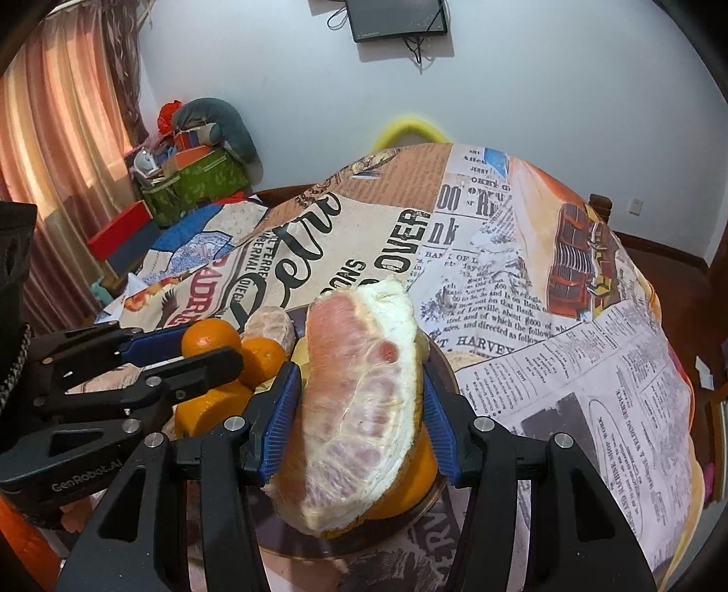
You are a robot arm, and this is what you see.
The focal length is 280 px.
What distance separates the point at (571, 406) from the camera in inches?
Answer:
Somewhere near 5.8 inches.
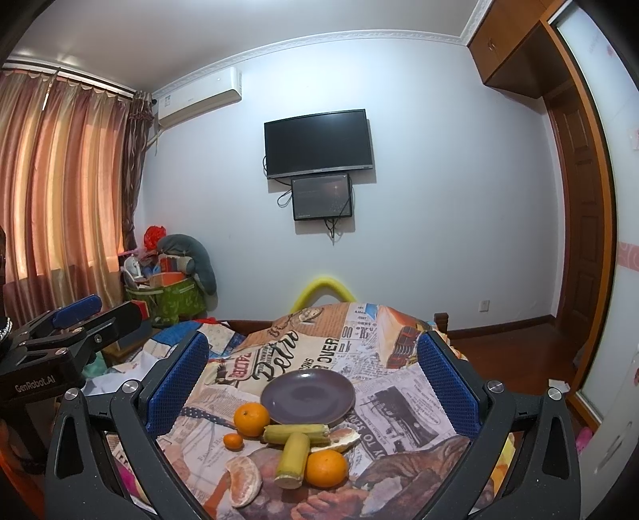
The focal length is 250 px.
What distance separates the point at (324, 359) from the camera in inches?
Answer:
Somewhere near 26.1 inches.
